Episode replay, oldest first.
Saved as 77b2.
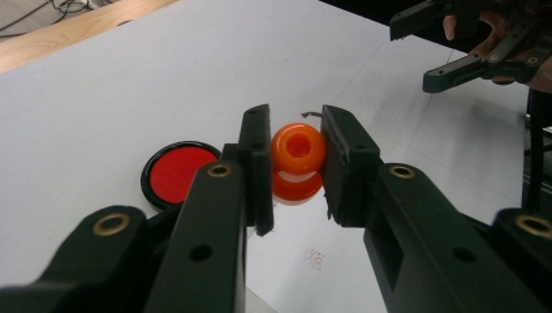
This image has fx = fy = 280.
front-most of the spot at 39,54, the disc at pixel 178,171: The disc at pixel 178,171.
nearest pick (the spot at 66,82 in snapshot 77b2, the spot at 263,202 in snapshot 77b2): The spot at 263,202 in snapshot 77b2.
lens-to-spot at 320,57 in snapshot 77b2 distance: 37.4 centimetres.
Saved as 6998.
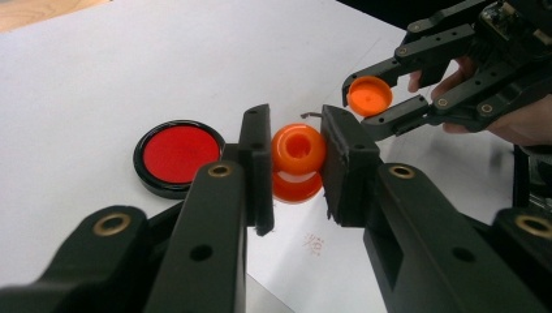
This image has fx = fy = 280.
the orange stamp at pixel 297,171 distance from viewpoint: 10.0 centimetres.
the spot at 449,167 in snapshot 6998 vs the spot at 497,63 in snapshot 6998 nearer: The spot at 497,63 in snapshot 6998.
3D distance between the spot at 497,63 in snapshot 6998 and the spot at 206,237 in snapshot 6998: 20.6 centimetres.
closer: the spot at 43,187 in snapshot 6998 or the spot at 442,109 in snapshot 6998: The spot at 442,109 in snapshot 6998.
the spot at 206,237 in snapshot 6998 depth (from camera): 5.5 centimetres.
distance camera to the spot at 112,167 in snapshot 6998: 20.9 centimetres.
